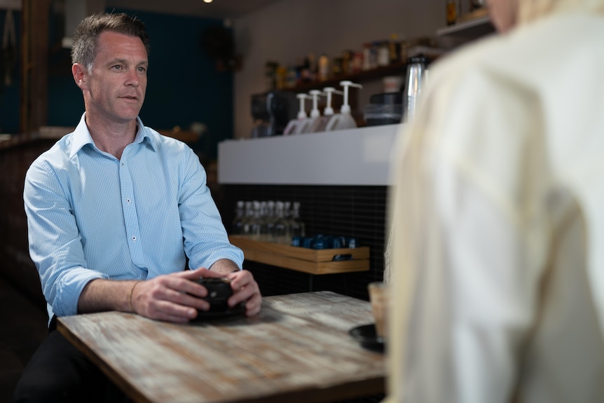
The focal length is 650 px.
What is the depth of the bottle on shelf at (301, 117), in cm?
341.4
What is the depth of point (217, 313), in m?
1.300
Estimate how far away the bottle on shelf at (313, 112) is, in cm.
330.9
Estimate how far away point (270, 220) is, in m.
3.387
